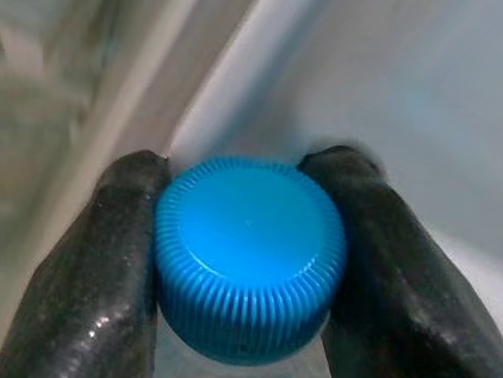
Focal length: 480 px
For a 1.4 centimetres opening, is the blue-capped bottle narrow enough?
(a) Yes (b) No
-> (b)
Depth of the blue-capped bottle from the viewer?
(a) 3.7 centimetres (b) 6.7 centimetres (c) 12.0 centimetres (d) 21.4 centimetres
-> (b)
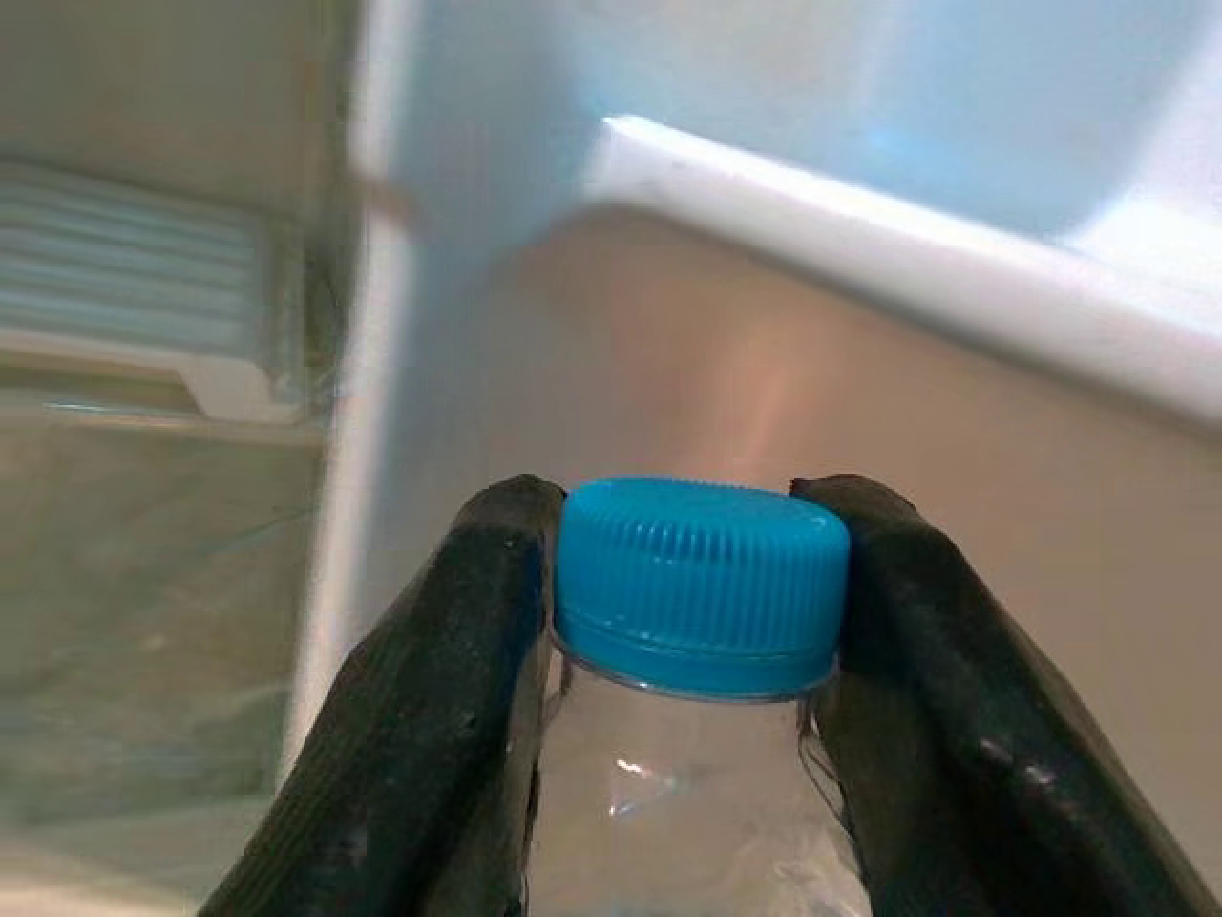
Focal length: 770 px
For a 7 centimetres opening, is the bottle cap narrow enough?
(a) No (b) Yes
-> (b)
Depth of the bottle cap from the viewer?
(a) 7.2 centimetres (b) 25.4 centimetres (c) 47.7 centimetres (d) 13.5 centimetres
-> (a)
